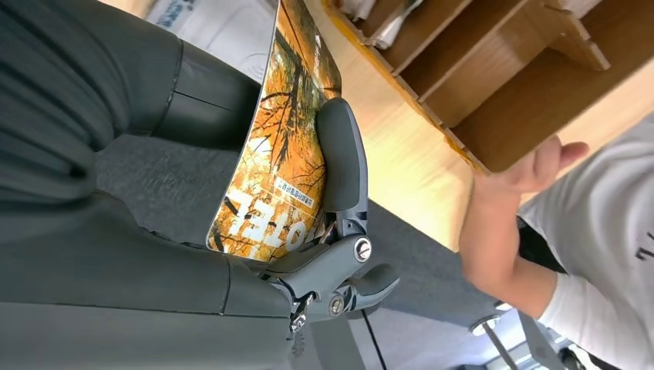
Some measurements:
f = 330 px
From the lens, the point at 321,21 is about 11.3 inches away.
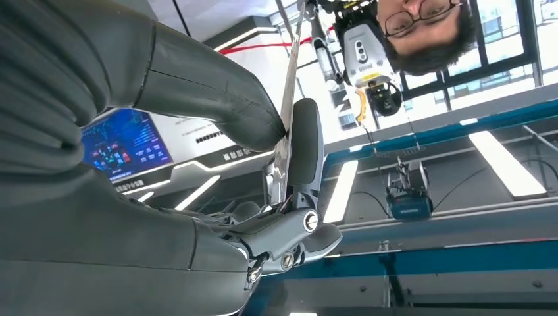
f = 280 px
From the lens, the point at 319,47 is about 73.2 inches away.
